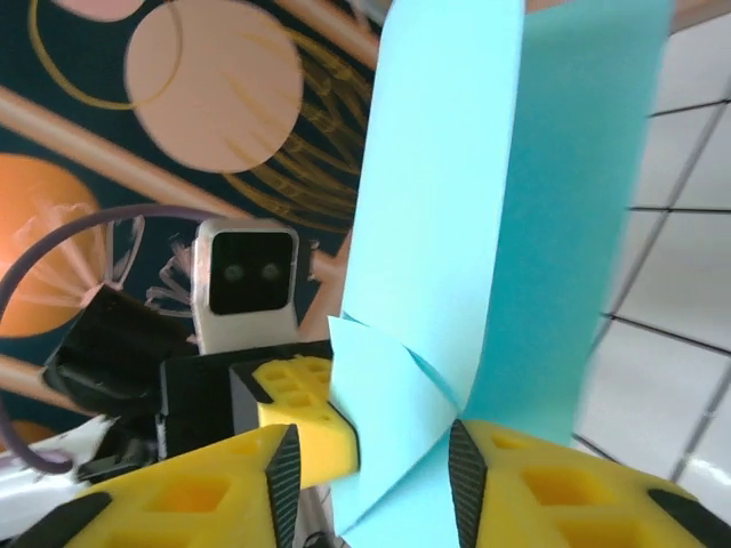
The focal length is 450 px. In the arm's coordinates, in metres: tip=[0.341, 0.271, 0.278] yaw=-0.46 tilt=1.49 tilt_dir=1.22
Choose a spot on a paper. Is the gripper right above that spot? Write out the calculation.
Paper: at (480, 206)
Spot straight below the gripper: right of the image
Gap right in the image ≈ 0.044 m, after correcting for the viewing angle (in raw pixels, the point is left of the landing spot)
Gap up in the image ≈ 0.034 m
Image right, in the arm's axes = (cos(yaw), sin(yaw)) = (cos(-0.46), sin(-0.46)) = (0.896, -0.444)
Image up, in the arm's axes = (-sin(yaw), cos(yaw)) = (0.444, 0.896)
Move = gap right × image right + gap up × image up = 0.044 × (0.896, -0.444) + 0.034 × (0.444, 0.896) = (0.055, 0.011) m
Goal = tip + move = (0.341, 0.271) + (0.055, 0.011) = (0.396, 0.282) m
Distance to move = √(0.055² + 0.011²) = 0.056 m
Lined up (within 0.02 m)? 0.056 ≥ 0.02, so no
